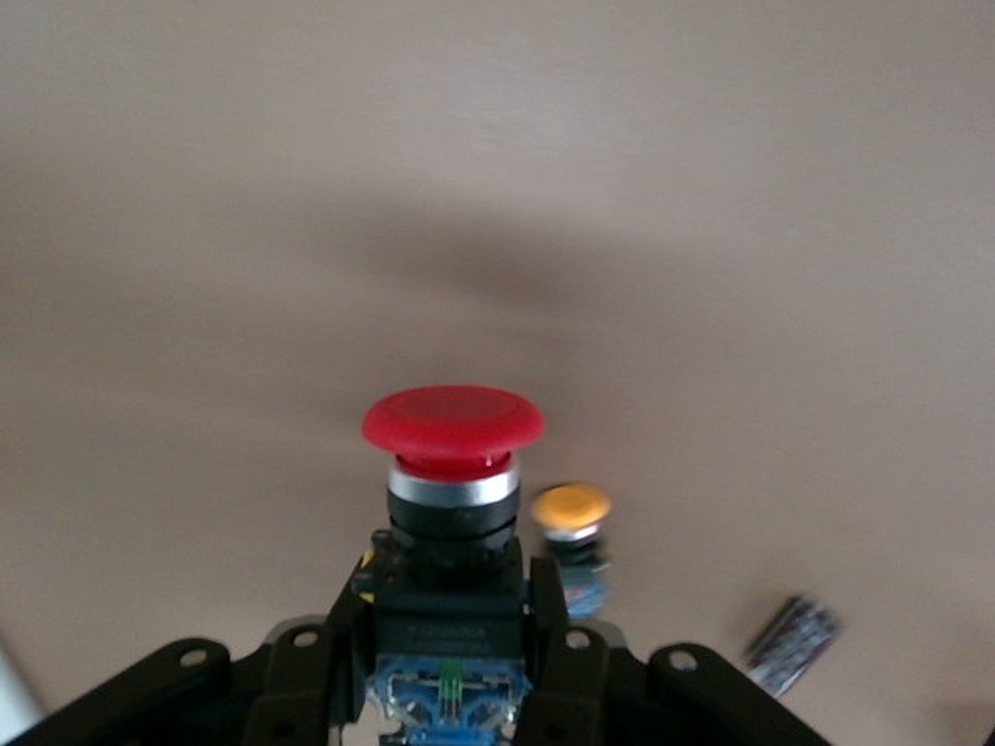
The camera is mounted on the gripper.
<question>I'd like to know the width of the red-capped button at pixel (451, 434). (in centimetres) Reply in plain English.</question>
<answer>The width of the red-capped button at pixel (451, 434) is 4.1 cm.</answer>
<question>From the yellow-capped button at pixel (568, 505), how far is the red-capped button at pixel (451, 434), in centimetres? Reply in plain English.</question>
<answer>A string stretched from the yellow-capped button at pixel (568, 505) to the red-capped button at pixel (451, 434) would measure 24.1 cm.</answer>
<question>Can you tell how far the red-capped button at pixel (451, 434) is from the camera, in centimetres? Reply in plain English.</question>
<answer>In camera coordinates, the red-capped button at pixel (451, 434) has a depth of 13.3 cm.</answer>
